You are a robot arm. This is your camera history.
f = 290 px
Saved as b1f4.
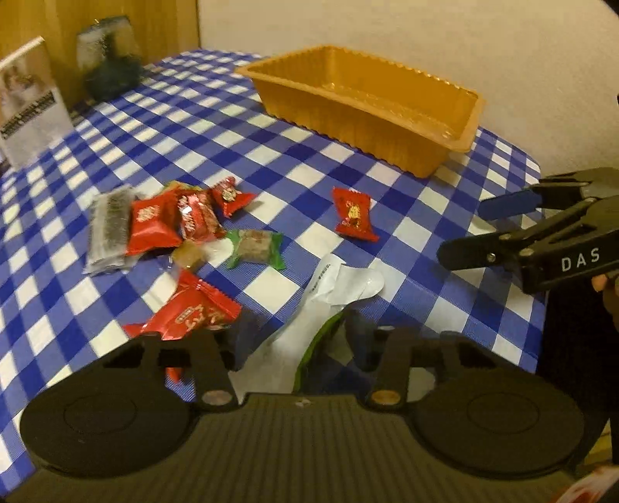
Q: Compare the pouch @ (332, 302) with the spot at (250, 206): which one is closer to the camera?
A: pouch @ (332, 302)
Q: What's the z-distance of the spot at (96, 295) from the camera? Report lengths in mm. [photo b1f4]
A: 182
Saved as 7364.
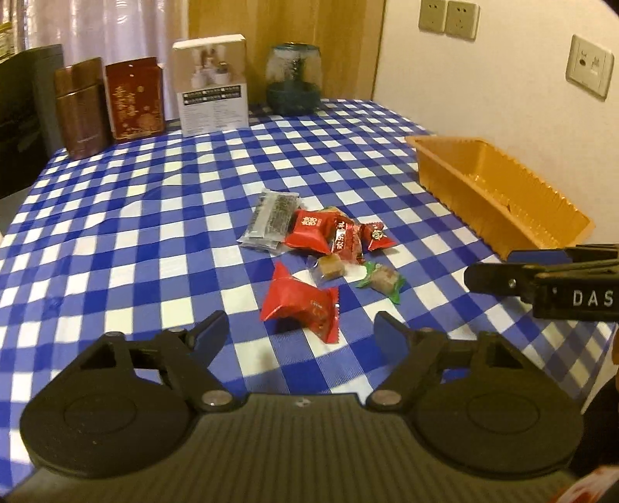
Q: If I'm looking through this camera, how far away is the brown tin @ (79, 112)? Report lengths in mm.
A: 381
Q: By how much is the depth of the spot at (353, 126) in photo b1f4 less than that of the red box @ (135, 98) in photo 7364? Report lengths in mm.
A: 163
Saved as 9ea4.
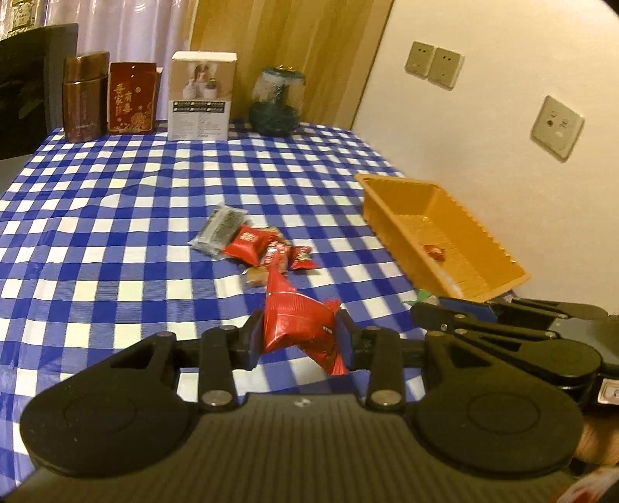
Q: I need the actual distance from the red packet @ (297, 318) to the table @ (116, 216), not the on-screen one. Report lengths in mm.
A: 333
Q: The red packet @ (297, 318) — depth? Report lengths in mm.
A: 139
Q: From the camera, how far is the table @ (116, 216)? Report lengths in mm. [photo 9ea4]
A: 340
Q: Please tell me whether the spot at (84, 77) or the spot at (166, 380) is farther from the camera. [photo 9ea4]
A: spot at (84, 77)
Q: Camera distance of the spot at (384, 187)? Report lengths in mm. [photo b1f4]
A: 262
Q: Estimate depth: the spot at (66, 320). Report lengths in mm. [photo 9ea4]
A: 211
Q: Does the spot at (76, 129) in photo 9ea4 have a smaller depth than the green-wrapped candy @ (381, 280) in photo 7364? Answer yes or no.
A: no
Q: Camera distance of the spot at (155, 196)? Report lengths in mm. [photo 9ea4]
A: 396
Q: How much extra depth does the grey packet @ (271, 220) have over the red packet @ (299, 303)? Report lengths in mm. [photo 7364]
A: 89
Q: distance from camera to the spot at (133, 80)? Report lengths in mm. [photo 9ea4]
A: 450
